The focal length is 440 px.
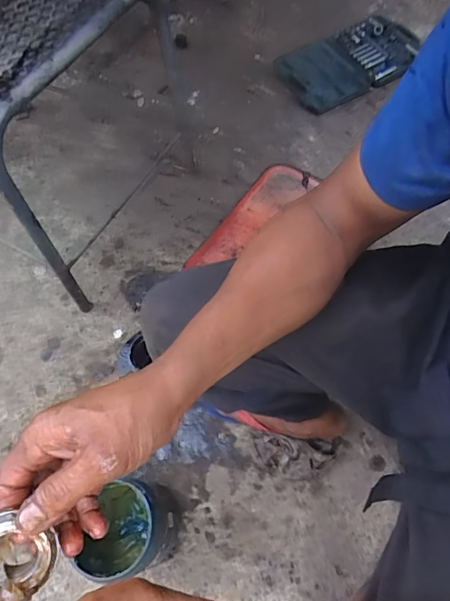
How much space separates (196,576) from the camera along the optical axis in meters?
0.712

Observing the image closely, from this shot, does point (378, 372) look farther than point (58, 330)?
No

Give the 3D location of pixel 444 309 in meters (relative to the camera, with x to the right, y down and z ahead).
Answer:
(0.224, 0.009, 0.445)

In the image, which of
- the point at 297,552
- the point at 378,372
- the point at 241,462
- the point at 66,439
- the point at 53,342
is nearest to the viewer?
the point at 66,439

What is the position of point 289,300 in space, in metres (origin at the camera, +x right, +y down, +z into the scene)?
(0.056, 0.000, 0.379)

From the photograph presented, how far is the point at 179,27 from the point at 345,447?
136.5 centimetres

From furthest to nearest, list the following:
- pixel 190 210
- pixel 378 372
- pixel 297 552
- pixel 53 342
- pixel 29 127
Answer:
pixel 29 127 → pixel 190 210 → pixel 53 342 → pixel 297 552 → pixel 378 372

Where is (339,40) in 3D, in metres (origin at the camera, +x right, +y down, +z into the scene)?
(0.325, -0.734, 1.237)

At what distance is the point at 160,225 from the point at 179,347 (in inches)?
30.47

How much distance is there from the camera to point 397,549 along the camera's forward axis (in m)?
0.402

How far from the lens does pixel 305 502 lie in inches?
30.02

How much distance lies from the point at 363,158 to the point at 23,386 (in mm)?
810

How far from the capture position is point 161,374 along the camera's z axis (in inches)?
11.96

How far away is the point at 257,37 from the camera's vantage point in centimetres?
134.0

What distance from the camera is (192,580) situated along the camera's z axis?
710 millimetres

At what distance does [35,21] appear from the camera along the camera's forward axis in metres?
0.695

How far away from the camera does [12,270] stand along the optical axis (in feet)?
3.332

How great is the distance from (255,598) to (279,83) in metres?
1.174

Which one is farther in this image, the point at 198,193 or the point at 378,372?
the point at 198,193

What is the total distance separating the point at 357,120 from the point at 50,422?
107.4 centimetres

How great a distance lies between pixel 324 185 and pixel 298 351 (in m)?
0.163

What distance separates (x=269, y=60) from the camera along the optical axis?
1.266 m

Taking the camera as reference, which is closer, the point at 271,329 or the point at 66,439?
the point at 66,439
